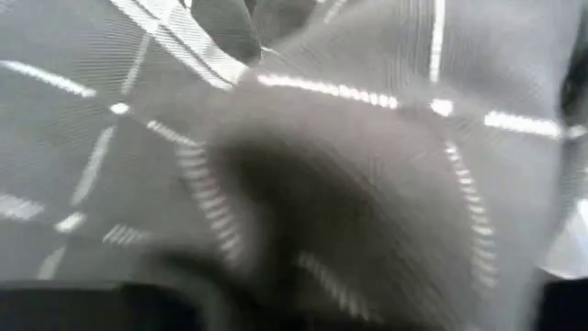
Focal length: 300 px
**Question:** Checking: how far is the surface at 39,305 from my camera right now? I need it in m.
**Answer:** 0.036

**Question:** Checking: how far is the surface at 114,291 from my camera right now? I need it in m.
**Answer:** 0.035

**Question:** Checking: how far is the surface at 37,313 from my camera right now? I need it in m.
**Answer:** 0.037

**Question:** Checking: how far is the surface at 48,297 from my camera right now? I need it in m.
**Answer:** 0.036

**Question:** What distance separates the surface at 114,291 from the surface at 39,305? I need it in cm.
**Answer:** 1.0

